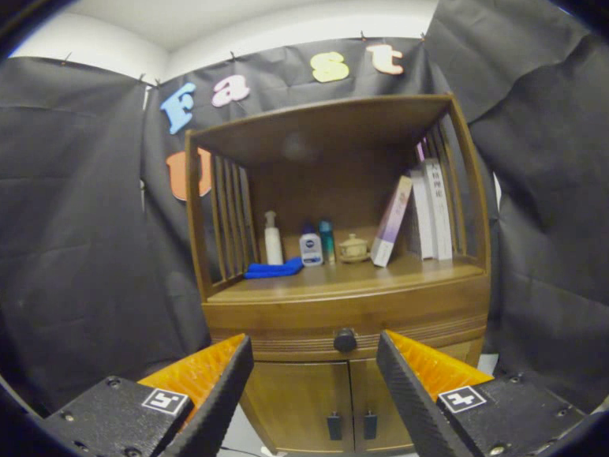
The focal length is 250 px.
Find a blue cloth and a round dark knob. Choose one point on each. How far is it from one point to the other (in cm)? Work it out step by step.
Blue cloth: at (259, 270), depth: about 64.4 cm
Round dark knob: at (344, 343), depth: about 37.2 cm
Difference across the image: about 21.5 cm
Depth difference = 64.4 - 37.2 = 27.2 cm
Straight-line distance = sqrt(difference across the image^2 + depth difference^2) = sqrt(21.5^2 + 27.2^2) = 34.7 cm
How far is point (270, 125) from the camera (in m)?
0.476
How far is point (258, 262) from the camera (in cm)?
76.0
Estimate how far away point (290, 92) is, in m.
1.135
